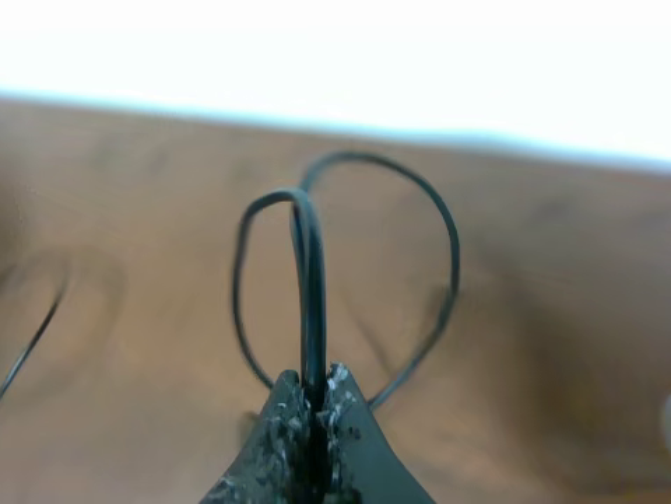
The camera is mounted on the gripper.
### For this image, determine the depth of the point at x=59, y=30.
Approx. 556 millimetres

### the point at x=612, y=391 further than 150 millimetres from cam
True or false?
True

### how far is the point at x=334, y=207 from the point at x=332, y=329 in real life
Approx. 144 millimetres

### I want to know how far the point at x=332, y=329 is from the camera.
Approx. 418 millimetres

### Which one's nearer, the point at x=422, y=356 or the point at x=334, y=207?
The point at x=422, y=356

### From where this photo was taken, how far away is the point at x=408, y=59?
Approx. 466 millimetres

### Distance of the point at x=612, y=391 relative to the point at x=422, y=356?
Approx. 149 millimetres

